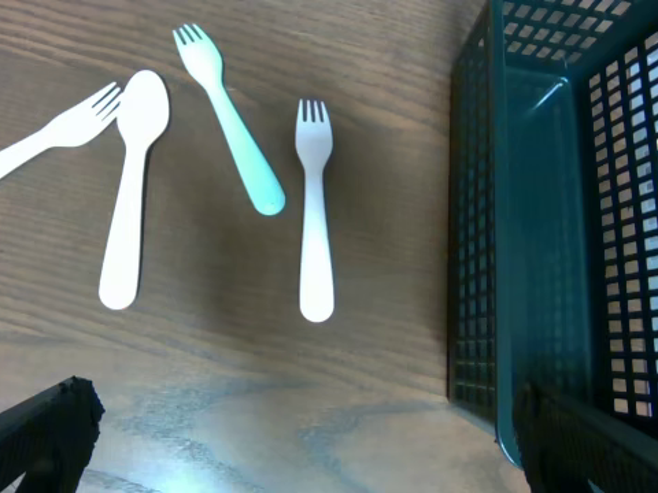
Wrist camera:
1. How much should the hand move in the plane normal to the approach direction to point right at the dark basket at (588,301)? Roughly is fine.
203 mm right and 99 mm down.
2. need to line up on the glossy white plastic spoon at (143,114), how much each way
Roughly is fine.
108 mm left and 20 mm up.
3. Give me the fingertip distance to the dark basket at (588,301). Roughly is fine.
296 mm.
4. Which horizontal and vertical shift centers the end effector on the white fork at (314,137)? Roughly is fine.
10 mm right and 3 mm up.
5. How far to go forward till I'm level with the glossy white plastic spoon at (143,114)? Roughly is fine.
241 mm.
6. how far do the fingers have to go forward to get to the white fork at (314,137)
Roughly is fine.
246 mm.
